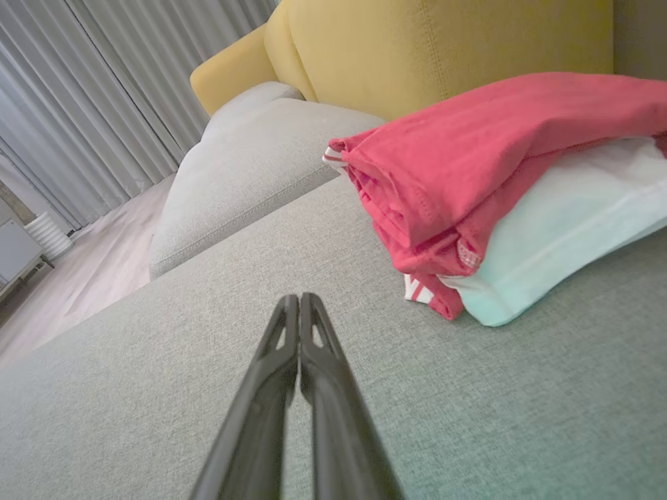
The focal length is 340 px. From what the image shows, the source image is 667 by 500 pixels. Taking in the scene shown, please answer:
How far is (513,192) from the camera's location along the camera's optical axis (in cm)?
18.0

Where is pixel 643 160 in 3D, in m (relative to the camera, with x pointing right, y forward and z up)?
(0.149, 0.179, 0.043)

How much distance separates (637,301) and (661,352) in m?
0.028

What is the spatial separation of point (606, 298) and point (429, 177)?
0.322 feet

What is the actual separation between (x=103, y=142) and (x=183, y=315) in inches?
146.73

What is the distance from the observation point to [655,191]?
168 mm

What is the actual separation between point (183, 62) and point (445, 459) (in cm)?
372.0

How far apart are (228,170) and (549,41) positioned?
579 millimetres

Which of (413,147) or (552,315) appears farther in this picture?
(413,147)

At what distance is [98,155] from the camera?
319.3 centimetres

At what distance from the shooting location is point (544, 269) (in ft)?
0.576

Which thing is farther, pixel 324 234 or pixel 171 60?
pixel 171 60

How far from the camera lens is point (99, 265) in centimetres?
198.3

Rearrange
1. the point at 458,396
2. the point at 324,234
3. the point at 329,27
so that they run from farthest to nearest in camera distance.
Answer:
the point at 329,27, the point at 324,234, the point at 458,396

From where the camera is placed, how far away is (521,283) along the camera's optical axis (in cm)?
17.5

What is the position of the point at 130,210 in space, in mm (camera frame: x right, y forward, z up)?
(-1810, 2915, 358)

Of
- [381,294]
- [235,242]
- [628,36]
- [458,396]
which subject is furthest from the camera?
[628,36]

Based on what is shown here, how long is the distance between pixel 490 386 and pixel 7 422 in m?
0.402

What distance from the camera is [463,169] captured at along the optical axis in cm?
17.8

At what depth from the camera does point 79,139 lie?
10.151 feet

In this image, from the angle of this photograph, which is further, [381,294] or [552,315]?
[381,294]

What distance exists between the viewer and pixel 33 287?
233.5cm

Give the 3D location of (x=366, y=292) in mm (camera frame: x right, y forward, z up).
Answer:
(21, 223, -28)
